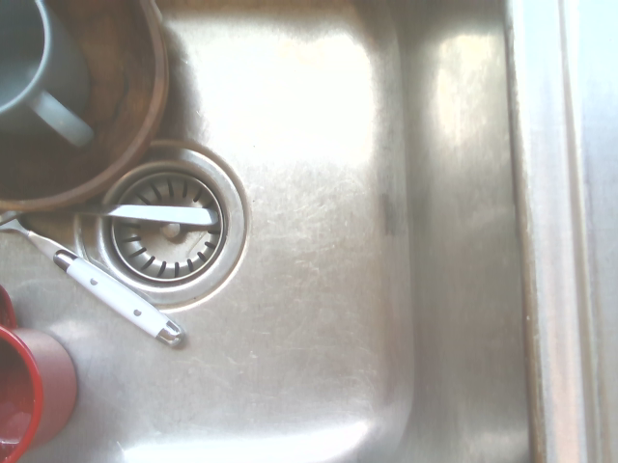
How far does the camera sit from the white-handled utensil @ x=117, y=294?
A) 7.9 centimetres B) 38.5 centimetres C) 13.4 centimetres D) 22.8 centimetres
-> B) 38.5 centimetres
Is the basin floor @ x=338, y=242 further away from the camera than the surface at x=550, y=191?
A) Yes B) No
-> A) Yes
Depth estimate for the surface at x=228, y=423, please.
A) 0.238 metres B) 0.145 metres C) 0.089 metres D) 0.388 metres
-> D) 0.388 metres
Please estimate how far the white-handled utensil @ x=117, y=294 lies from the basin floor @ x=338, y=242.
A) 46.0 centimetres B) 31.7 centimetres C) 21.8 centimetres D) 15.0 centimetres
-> D) 15.0 centimetres
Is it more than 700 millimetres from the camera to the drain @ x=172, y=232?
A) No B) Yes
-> A) No
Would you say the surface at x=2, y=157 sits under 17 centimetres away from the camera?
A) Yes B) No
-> B) No
